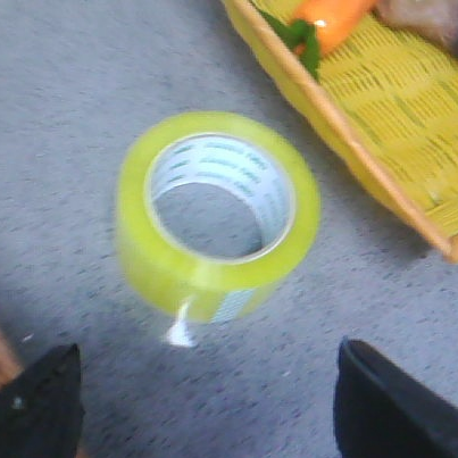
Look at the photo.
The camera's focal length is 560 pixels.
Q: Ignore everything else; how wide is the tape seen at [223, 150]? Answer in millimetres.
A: 107 mm.
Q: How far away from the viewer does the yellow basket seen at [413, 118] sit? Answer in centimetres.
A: 40.1 cm.
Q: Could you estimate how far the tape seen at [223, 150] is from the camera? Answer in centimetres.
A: 32.2 cm.
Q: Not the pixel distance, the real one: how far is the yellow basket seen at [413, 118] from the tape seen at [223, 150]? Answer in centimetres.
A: 16.2 cm.
